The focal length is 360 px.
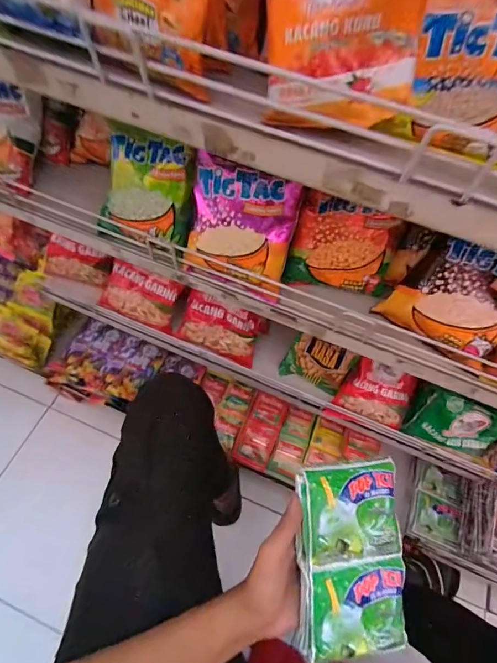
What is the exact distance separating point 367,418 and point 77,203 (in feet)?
1.828

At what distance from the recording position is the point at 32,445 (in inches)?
37.28

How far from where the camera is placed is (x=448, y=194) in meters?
0.235

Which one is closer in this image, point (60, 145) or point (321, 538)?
point (321, 538)

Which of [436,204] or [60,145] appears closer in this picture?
[436,204]

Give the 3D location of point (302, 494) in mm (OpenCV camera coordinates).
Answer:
(49, 148, 325)

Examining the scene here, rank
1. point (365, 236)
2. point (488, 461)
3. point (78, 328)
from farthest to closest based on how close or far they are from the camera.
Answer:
1. point (78, 328)
2. point (488, 461)
3. point (365, 236)

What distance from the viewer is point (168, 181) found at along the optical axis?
0.385 m

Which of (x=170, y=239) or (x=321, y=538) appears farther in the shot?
(x=170, y=239)

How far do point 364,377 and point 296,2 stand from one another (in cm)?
48.2

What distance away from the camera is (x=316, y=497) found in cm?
32.4

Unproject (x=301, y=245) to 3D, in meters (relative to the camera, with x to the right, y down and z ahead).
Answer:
(0.058, -0.095, 0.398)

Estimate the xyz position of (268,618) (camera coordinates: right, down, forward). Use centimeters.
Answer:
(1.8, 25.4, 31.6)

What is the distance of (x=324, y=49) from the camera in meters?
0.215

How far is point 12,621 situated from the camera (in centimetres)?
95.8

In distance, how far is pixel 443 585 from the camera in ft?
2.584

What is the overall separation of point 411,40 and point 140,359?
728mm

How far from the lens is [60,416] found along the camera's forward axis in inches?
39.27

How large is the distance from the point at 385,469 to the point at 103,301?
0.539 meters

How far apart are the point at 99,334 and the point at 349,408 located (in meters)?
0.611

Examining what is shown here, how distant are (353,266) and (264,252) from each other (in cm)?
9.9

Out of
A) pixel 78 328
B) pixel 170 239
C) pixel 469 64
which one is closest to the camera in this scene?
pixel 469 64

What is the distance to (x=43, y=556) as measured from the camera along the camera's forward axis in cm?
102.8
